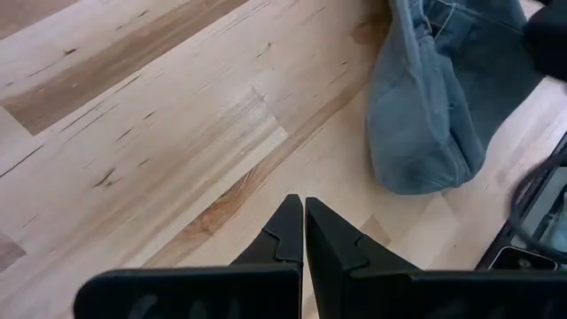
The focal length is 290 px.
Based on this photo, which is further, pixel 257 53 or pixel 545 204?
pixel 545 204

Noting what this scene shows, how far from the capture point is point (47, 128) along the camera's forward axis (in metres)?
0.148

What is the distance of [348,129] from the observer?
22.6 centimetres

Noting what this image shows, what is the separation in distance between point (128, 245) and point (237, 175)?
7.5cm

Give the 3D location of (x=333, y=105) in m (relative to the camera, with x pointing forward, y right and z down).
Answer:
(0.220, 0.037, -0.043)

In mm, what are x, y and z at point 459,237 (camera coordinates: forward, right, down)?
(280, 171, 75)

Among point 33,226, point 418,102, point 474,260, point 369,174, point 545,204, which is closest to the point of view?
point 33,226

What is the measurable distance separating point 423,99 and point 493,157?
18.3cm

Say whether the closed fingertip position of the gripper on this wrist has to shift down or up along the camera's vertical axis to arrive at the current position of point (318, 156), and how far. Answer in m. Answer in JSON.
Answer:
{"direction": "up", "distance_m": 0.023}

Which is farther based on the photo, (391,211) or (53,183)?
(391,211)

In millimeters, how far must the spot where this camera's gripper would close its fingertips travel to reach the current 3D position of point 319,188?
106

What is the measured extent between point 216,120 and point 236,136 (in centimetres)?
1.7

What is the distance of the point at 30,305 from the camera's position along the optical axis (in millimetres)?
145

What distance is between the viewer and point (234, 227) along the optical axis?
0.618ft

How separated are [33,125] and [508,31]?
34.0 cm

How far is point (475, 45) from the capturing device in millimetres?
249

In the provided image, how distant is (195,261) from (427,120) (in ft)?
0.554

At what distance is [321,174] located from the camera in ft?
0.707

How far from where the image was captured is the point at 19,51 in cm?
14.3

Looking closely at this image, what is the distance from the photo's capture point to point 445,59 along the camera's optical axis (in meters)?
0.252

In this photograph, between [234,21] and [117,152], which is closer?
[117,152]

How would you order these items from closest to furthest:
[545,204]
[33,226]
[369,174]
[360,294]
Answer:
1. [360,294]
2. [33,226]
3. [369,174]
4. [545,204]

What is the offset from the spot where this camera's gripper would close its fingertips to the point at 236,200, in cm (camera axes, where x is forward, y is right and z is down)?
(7.9, -4.3, 0.7)

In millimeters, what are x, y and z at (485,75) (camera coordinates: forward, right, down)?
(257, 181, -78)

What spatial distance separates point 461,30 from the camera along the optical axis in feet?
0.801

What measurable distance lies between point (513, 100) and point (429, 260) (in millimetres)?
165

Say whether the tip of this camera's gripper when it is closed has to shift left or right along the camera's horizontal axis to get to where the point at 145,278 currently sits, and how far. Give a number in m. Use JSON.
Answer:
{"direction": "left", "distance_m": 0.027}
